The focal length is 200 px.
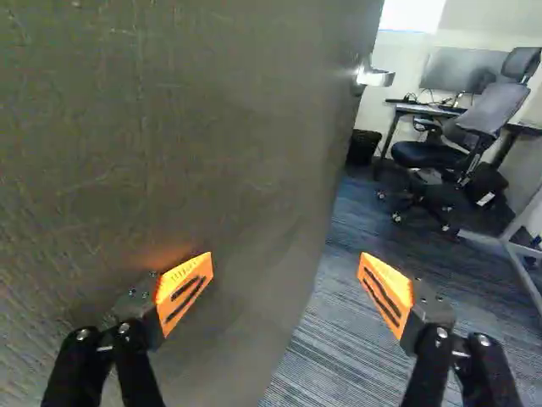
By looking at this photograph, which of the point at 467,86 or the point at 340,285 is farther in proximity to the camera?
the point at 467,86

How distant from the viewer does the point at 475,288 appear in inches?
45.62

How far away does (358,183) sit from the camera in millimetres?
2205

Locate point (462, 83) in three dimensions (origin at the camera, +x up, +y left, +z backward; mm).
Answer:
(1254, -1807, -1926)

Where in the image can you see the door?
[212, 103]

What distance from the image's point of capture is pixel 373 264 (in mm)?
156

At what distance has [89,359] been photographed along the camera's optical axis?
3.74 inches

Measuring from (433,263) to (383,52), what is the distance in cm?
223.0

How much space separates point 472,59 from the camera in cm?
181.0

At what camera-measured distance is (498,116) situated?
1264 mm

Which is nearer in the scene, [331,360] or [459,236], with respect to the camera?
[331,360]

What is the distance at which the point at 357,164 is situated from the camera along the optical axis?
104.58 inches

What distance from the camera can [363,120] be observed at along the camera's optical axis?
8.492ft

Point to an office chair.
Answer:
(462, 135)

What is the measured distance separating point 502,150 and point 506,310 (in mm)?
1882

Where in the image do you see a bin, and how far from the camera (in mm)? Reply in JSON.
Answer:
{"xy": [364, 146], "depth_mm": 2533}

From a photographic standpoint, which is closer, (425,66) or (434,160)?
(434,160)

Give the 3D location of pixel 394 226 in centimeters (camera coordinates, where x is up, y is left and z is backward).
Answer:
(-12.3, -91.9, -160.3)

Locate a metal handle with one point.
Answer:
(375, 77)

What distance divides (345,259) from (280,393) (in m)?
0.794

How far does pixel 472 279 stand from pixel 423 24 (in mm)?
2358
